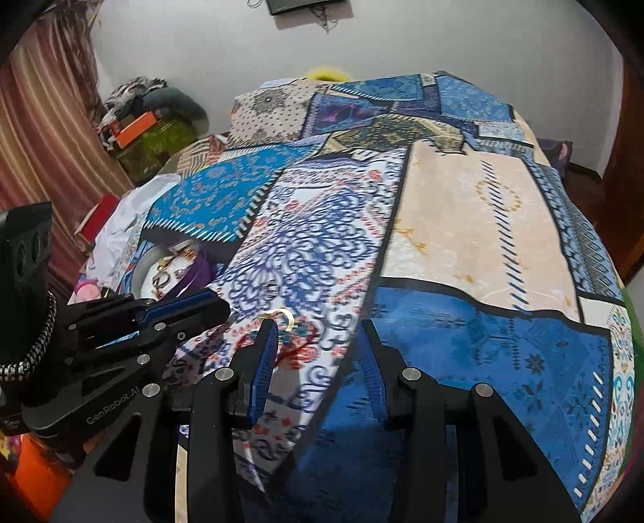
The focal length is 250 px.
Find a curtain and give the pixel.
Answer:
(44,153)

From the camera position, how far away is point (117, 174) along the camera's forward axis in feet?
4.21

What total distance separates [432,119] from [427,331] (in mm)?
429

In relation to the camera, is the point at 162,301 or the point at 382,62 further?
the point at 382,62

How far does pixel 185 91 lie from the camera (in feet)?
4.08

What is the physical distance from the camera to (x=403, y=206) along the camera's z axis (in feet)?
0.61

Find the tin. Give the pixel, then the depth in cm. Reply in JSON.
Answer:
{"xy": [145, 274], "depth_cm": 24.4}

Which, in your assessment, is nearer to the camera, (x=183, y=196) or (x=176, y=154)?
(x=183, y=196)

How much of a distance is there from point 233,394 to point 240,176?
0.35m

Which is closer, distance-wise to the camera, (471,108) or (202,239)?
(202,239)

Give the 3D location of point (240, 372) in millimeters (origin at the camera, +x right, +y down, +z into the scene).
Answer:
(-26, 38, 81)

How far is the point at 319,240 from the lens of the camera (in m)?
0.18

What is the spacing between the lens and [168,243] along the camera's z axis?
0.29m

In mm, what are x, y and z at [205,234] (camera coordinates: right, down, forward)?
(-137, -40, 294)

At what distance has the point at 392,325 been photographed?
0.415 feet

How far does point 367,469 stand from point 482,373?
71 millimetres

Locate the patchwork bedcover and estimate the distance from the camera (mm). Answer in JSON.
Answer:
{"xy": [463, 225], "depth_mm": 174}

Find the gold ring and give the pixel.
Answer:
(283, 316)

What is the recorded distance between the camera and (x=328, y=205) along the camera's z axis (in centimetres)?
19.8

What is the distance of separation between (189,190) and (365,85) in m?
0.57

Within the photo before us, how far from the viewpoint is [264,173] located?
1.114 ft
